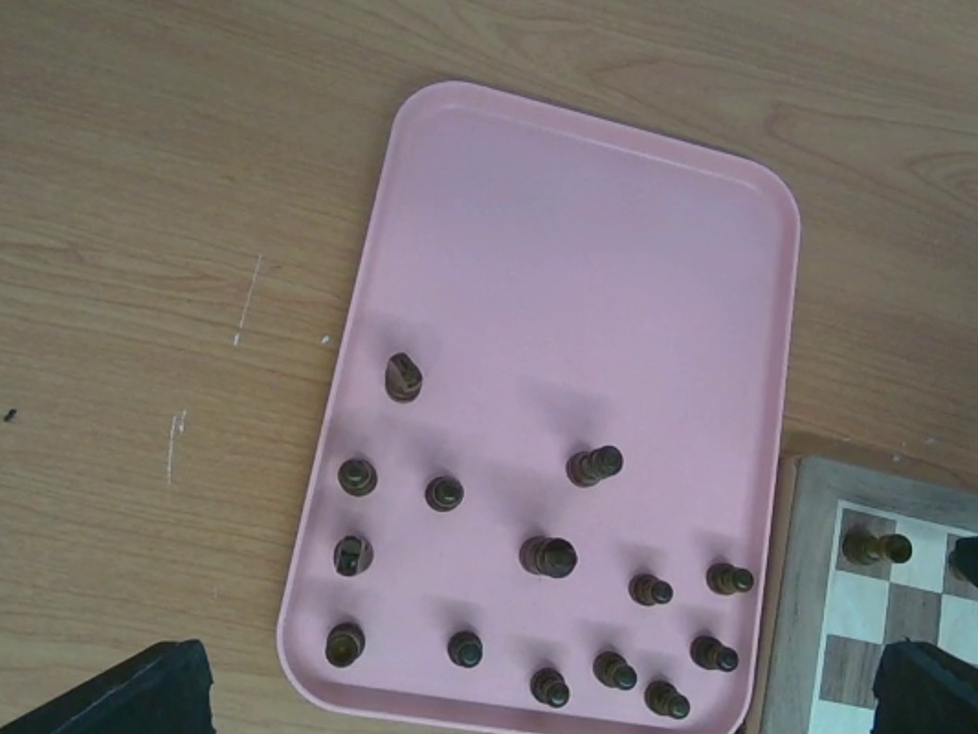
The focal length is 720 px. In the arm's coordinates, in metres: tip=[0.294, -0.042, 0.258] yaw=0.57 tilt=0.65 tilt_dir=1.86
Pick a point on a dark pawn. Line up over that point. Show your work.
Dark pawn: pixel (711, 654)
Spot straight below the gripper: (438, 599)
Error right in the picture: about 0.126 m
Error up in the picture: about -0.026 m
Picture right, in the arm's axes = (cos(yaw), sin(yaw)) = (cos(0.57), sin(0.57)) = (0.842, 0.540)
Picture up, in the arm's axes = (-sin(yaw), cos(yaw)) = (-0.540, 0.842)
Move = error right * picture right + error up * picture up = 0.126 * (0.842, 0.540) + (-0.026) * (-0.540, 0.842) = (0.120, 0.046) m
New position = tip + move = (0.294, -0.042) + (0.120, 0.046) = (0.414, 0.004) m
Distance to move = sqrt(0.120^2 + 0.046^2) = 0.129 m
Lined up to begin with (within 0.02 m)? 0.129 >= 0.02, so no
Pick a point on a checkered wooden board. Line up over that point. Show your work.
Checkered wooden board: pixel (885, 602)
Spot straight below the gripper: (438, 599)
Error right in the picture: about 0.215 m
Error up in the picture: about -0.004 m
Picture right, in the arm's axes = (cos(yaw), sin(yaw)) = (cos(0.57), sin(0.57)) = (0.842, 0.540)
Picture up, in the arm's axes = (-sin(yaw), cos(yaw)) = (-0.540, 0.842)
Move = error right * picture right + error up * picture up = 0.215 * (0.842, 0.540) + (-0.004) * (-0.540, 0.842) = (0.183, 0.113) m
New position = tip + move = (0.294, -0.042) + (0.183, 0.113) = (0.477, 0.071) m
Distance to move = sqrt(0.183^2 + 0.113^2) = 0.215 m
Lined up to begin with (within 0.02 m)? 0.215 >= 0.02, so no
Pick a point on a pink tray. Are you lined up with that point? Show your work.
Pink tray: pixel (578, 276)
Spot straight below the gripper: (438, 599)
Error right in the picture: about 0.068 m
Error up in the picture: about 0.161 m
Picture right, in the arm's axes = (cos(yaw), sin(yaw)) = (cos(0.57), sin(0.57)) = (0.842, 0.540)
Picture up, in the arm's axes = (-sin(yaw), cos(yaw)) = (-0.540, 0.842)
Move = error right * picture right + error up * picture up = 0.068 * (0.842, 0.540) + 0.161 * (-0.540, 0.842) = (-0.030, 0.172) m
New position = tip + move = (0.294, -0.042) + (-0.030, 0.172) = (0.264, 0.130) m
Distance to move = sqrt((-0.030)^2 + 0.172^2) = 0.175 m
Lined up (within 0.02 m)? 0.175 >= 0.02, so no
